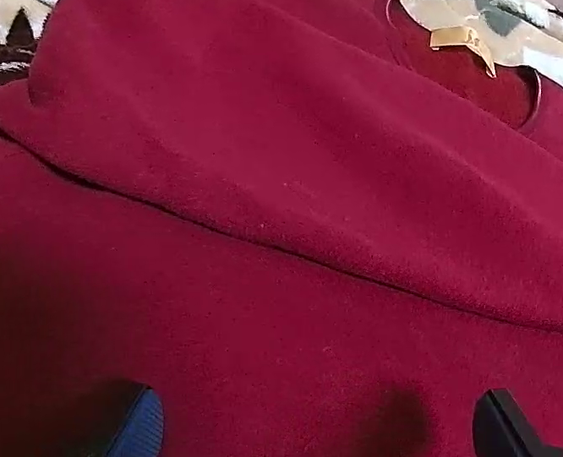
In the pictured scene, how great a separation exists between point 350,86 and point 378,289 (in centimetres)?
10.0

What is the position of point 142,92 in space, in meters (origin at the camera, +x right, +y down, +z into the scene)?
(-0.049, -0.048, 0.174)

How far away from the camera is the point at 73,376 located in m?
0.115

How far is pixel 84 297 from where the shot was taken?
0.418 ft

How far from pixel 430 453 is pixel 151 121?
134 millimetres

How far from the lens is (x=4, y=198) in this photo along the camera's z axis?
13.5cm

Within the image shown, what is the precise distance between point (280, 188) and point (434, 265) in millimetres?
57

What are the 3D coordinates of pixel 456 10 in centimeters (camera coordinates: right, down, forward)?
(11.2, -14.6, 30.9)

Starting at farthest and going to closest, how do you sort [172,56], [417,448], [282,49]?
[282,49]
[172,56]
[417,448]

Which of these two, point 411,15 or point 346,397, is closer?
point 346,397

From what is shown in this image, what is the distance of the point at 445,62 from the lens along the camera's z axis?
277 millimetres

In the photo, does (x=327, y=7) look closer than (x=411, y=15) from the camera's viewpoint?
Yes

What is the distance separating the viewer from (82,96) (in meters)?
0.162

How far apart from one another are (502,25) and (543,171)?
146 mm

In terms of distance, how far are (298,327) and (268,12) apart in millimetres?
162

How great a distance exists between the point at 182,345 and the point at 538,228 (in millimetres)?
136

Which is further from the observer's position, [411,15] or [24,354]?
[411,15]

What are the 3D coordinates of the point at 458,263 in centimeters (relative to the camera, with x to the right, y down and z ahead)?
(6.1, 1.2, 17.1)

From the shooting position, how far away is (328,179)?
18.0 cm

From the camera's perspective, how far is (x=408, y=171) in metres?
0.189

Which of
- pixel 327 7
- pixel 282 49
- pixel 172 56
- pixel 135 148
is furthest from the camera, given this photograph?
pixel 327 7

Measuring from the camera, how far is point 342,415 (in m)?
0.130

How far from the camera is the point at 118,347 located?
4.84 inches
